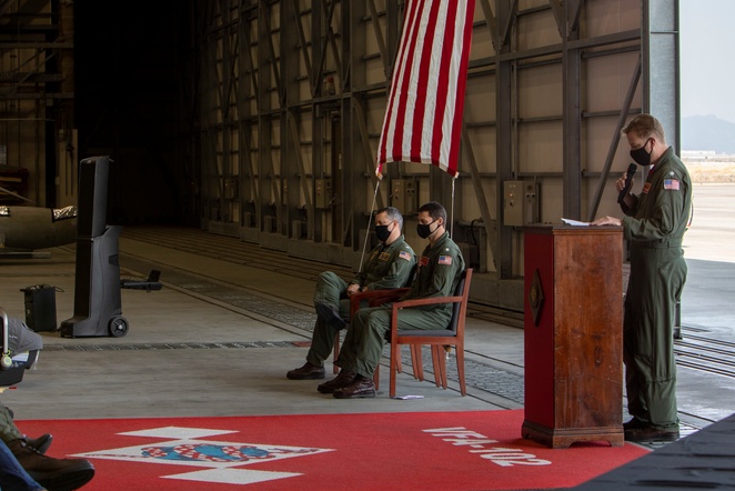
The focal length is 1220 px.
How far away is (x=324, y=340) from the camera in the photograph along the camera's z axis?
8678mm

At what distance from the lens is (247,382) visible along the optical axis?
8.58 m

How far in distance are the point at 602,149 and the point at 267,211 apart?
538 inches

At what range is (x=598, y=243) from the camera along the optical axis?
634cm

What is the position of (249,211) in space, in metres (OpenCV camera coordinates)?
(-2.58, -0.74, 26.49)

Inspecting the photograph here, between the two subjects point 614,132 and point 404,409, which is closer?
point 404,409

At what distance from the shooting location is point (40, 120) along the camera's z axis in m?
30.8

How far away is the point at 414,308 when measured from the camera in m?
7.85

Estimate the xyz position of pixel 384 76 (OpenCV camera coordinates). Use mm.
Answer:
(244, -2409, 17273)

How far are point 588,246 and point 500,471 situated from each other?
130cm

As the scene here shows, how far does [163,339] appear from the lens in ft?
36.0

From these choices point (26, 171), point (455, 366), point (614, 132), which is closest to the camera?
point (455, 366)

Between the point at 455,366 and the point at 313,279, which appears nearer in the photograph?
the point at 455,366

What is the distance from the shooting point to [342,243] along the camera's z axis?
18998 mm

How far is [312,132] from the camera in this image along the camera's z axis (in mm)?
21253

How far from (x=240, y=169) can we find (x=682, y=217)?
68.8ft

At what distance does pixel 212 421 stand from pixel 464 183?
8.42m

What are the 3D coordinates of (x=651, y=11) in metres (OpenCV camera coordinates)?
(2.46, -2.03, 10.59)

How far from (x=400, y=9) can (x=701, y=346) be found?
7388mm

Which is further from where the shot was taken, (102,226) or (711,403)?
(102,226)

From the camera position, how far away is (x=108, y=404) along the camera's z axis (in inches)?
306

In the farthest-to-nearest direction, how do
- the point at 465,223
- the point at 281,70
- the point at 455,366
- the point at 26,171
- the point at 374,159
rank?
the point at 26,171
the point at 281,70
the point at 374,159
the point at 465,223
the point at 455,366

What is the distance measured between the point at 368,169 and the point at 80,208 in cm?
806
